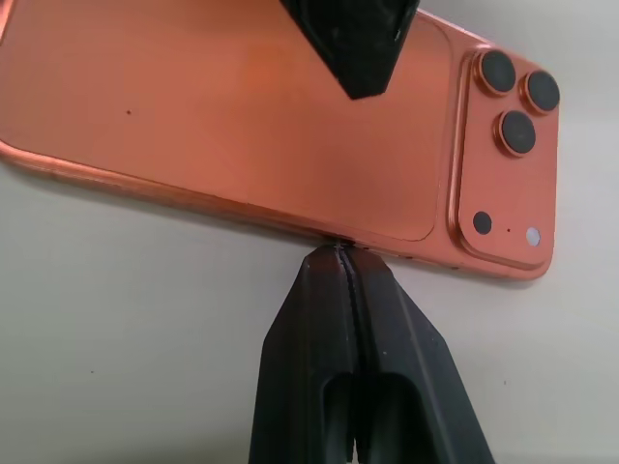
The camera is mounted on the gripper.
> Which of these two is further from the camera: the surface at (151, 183), the surface at (473, 183)? Answer in a sentence.
Checking the surface at (151, 183) against the surface at (473, 183), the farther from the camera turns out to be the surface at (473, 183).
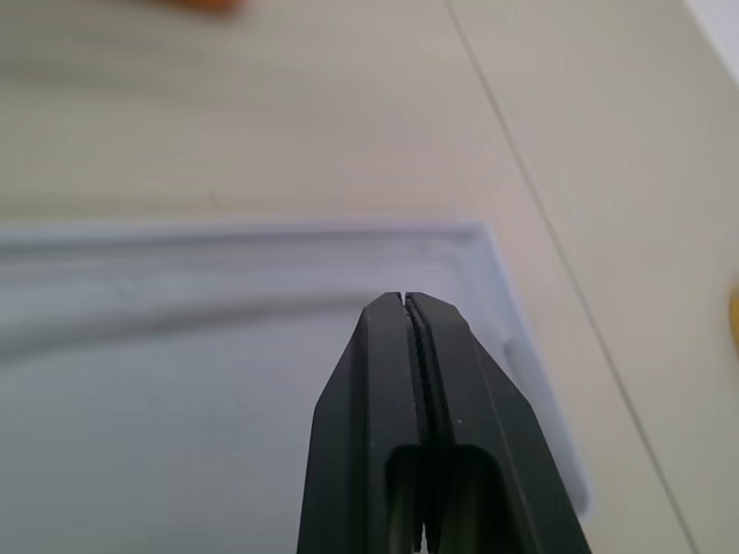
> Which of these two is further from the camera: the surface at (452, 30), the surface at (510, 395)? Answer in a sentence.
Checking the surface at (452, 30) against the surface at (510, 395), the farther from the camera turns out to be the surface at (452, 30).
